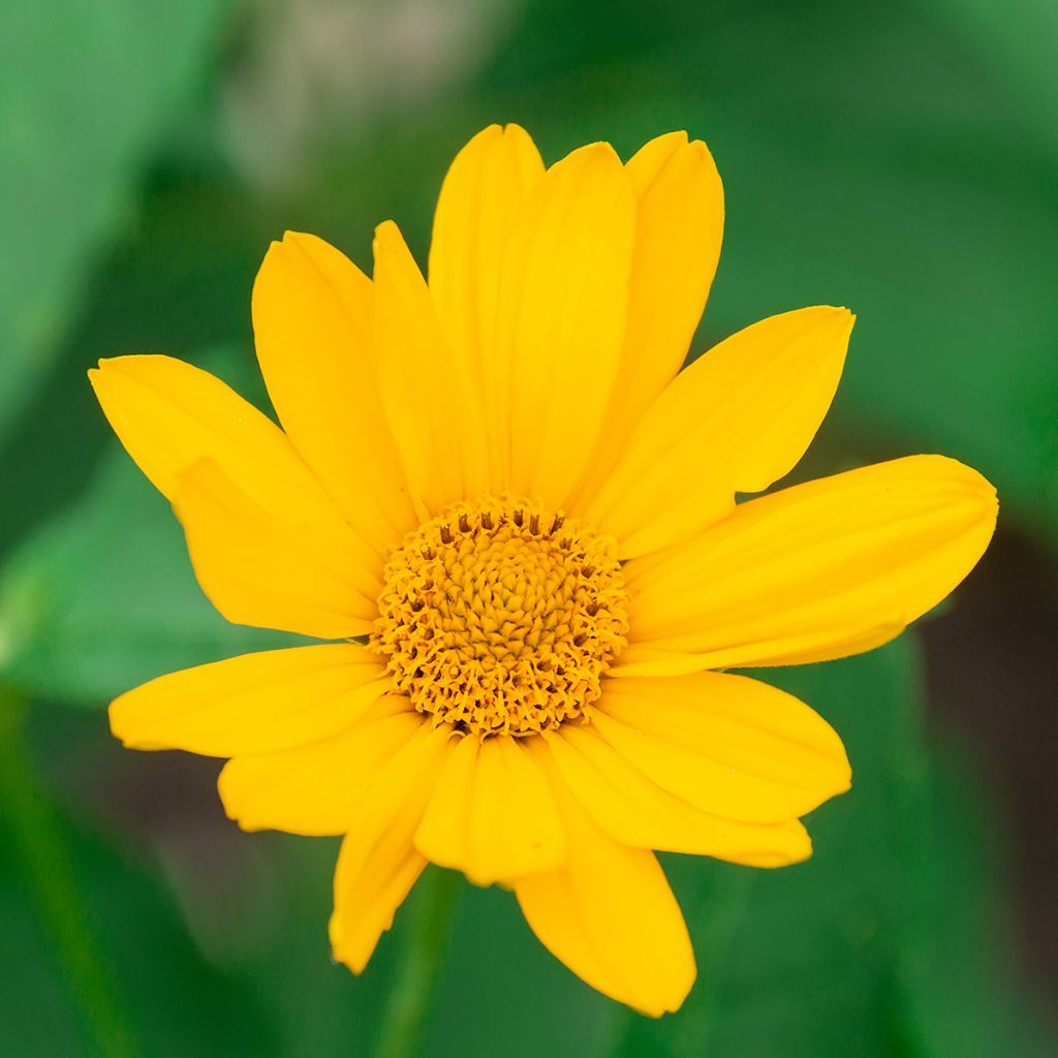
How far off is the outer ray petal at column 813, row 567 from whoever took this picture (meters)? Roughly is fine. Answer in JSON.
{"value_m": 0.16}

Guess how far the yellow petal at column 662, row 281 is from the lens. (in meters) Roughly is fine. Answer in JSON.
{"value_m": 0.16}

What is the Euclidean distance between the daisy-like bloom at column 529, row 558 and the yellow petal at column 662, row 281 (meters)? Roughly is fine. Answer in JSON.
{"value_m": 0.02}

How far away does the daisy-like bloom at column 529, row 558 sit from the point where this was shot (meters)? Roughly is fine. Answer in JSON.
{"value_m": 0.17}

